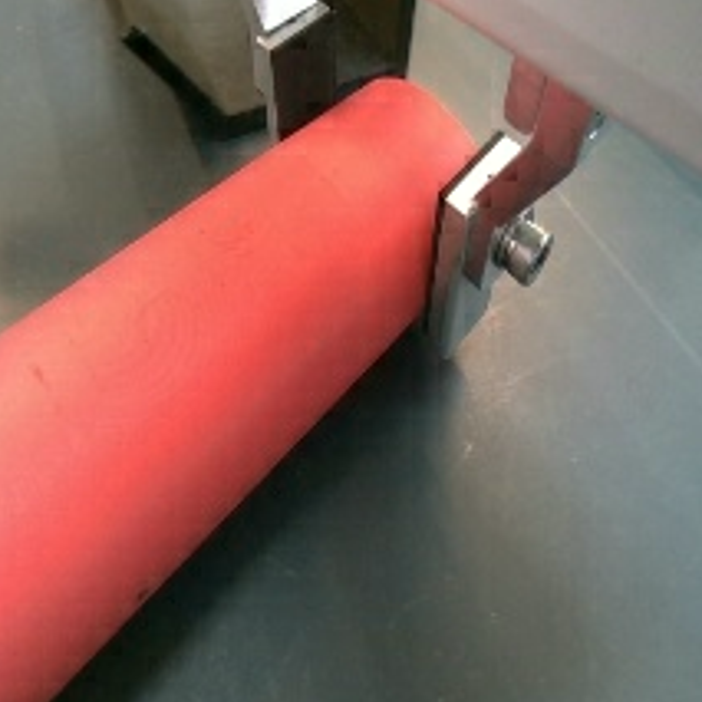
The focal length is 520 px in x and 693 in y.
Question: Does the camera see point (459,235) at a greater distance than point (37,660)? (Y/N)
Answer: Y

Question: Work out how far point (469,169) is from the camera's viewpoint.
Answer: About 127 mm

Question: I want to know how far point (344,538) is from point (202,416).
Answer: About 40 mm

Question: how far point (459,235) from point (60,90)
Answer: About 165 mm

